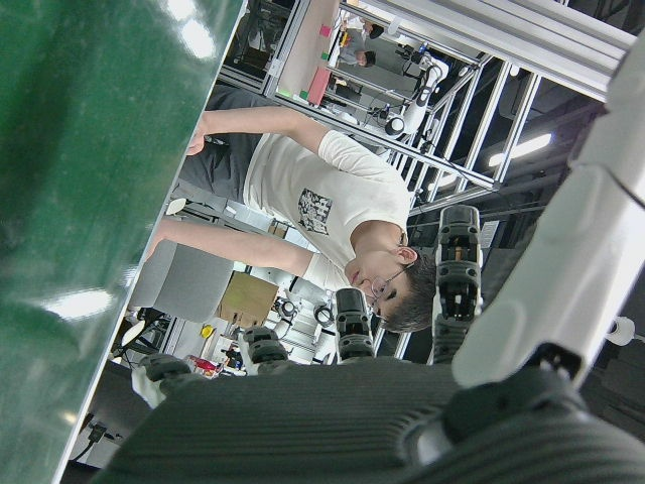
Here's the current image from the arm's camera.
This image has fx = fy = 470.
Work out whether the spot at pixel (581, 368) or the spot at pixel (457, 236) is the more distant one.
spot at pixel (457, 236)
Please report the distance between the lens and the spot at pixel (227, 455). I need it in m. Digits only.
0.083
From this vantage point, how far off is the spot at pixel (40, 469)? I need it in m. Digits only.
0.214
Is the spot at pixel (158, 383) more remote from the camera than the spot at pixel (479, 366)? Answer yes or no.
yes
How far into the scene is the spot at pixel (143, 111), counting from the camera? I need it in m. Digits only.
0.208
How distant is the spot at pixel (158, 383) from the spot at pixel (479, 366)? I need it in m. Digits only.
0.137
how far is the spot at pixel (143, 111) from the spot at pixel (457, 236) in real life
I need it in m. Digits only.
0.149
